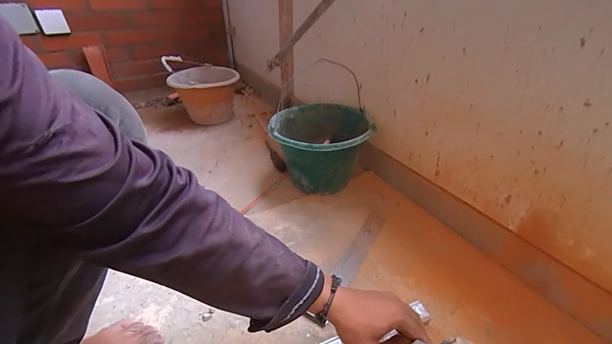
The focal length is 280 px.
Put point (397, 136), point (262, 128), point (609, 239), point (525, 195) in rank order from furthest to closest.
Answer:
point (262, 128) → point (397, 136) → point (525, 195) → point (609, 239)

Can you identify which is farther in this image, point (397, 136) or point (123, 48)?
point (123, 48)

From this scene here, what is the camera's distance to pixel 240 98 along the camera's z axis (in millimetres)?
1326

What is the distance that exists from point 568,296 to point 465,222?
0.19 m

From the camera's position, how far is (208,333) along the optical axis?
459 millimetres

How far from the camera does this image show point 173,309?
1.621 feet

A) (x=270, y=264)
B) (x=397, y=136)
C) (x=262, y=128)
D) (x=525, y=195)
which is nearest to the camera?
(x=270, y=264)

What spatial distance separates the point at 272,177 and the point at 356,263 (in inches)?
14.19

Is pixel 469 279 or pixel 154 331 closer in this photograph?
pixel 154 331

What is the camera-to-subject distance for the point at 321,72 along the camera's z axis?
0.95 m

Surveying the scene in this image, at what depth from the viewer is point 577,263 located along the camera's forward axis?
1.485 feet

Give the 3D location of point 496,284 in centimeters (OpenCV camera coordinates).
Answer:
(35.7, 21.1, 52.3)

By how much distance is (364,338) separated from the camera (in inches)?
13.15

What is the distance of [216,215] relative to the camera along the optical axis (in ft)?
0.93

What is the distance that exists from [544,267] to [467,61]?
1.304ft

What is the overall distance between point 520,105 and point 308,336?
0.51 metres

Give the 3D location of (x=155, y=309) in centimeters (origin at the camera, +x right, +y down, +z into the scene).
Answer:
(-26.7, 24.4, 49.3)

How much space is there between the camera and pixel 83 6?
1226 mm

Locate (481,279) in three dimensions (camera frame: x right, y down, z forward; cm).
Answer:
(33.7, 20.6, 53.5)

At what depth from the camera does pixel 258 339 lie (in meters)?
0.45

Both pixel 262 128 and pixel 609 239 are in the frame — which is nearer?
pixel 609 239

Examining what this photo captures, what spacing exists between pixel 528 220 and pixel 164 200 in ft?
1.92

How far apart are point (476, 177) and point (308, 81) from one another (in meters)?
0.66
